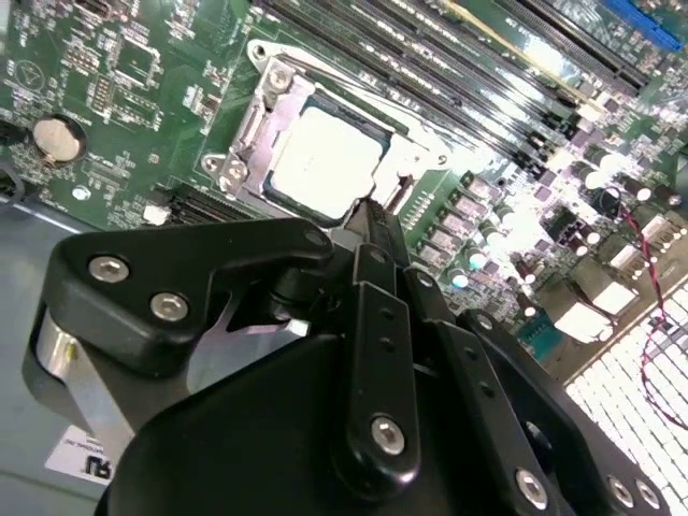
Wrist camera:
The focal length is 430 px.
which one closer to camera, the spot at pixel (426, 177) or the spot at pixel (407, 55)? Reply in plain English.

That's the spot at pixel (407, 55).

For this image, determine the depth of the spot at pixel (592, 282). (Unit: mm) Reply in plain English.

Roughly 214 millimetres from the viewpoint.

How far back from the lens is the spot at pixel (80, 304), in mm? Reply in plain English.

The camera is 69 millimetres from the spot at pixel (80, 304).

